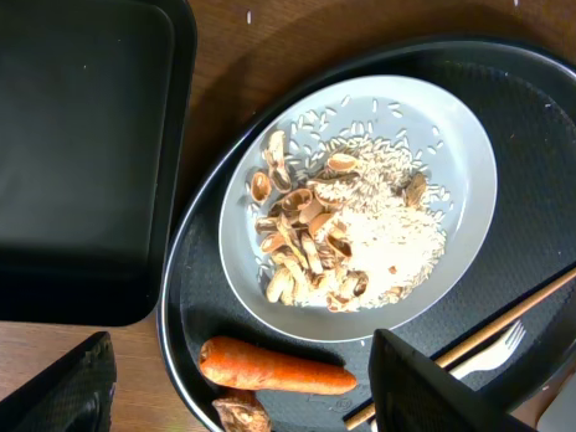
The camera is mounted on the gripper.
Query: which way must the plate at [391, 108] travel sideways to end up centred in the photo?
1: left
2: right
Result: 1
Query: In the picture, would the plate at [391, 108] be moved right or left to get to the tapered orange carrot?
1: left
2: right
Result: 1
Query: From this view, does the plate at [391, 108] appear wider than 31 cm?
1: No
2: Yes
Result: 1
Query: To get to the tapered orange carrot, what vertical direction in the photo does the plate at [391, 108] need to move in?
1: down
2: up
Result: 1
